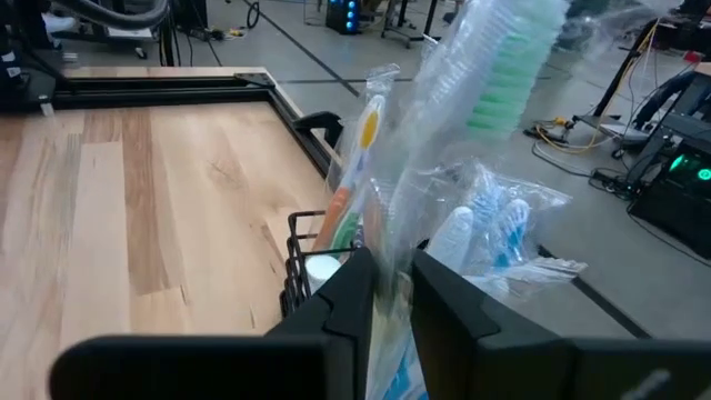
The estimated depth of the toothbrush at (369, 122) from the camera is 20.0 cm.
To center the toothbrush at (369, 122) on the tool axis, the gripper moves 0.3 cm to the left and 2.6 cm up.
